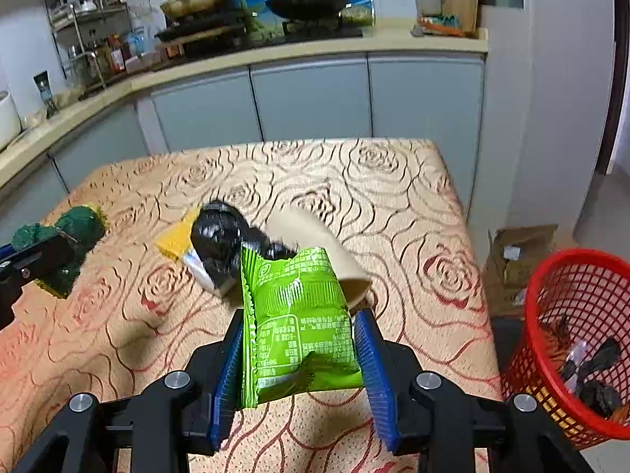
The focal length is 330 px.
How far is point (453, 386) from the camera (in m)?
0.071
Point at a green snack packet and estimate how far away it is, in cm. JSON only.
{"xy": [298, 344], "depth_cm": 9.6}
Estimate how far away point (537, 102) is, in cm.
62.4
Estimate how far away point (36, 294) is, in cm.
30.7
